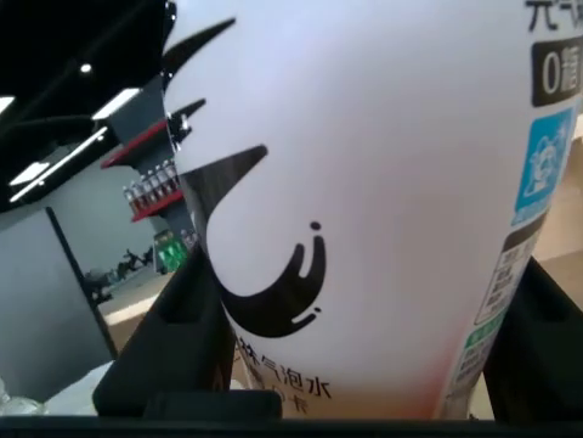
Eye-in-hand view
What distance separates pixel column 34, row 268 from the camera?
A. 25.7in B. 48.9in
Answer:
A.
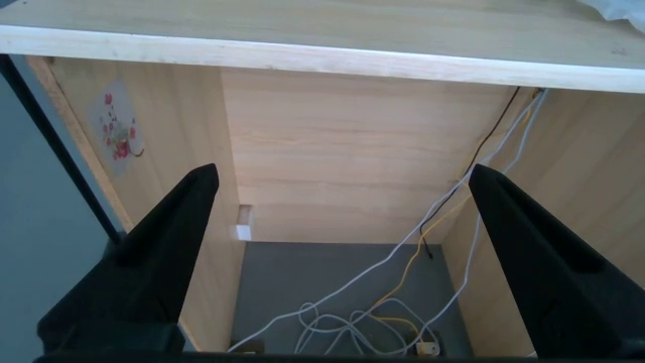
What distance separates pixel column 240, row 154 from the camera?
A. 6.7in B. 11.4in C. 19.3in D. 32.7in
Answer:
D.
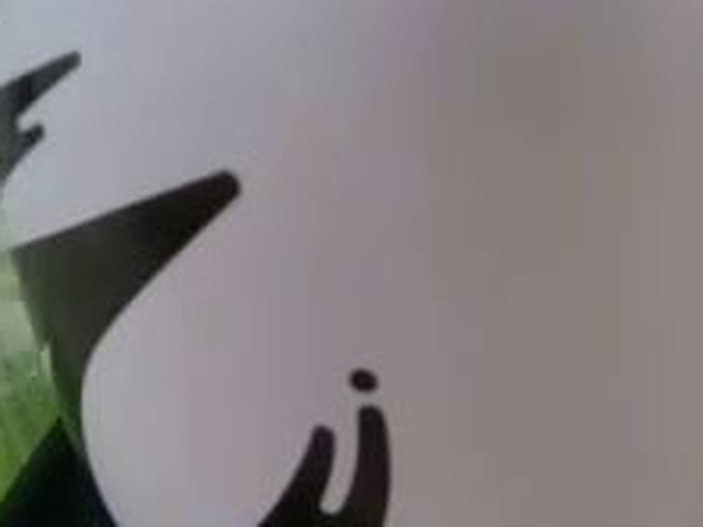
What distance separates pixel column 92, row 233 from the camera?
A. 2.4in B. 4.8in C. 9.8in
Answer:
A.
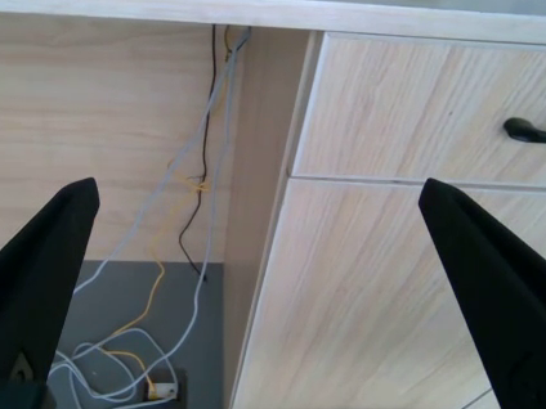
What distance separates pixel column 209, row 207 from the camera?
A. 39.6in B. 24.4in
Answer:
A.
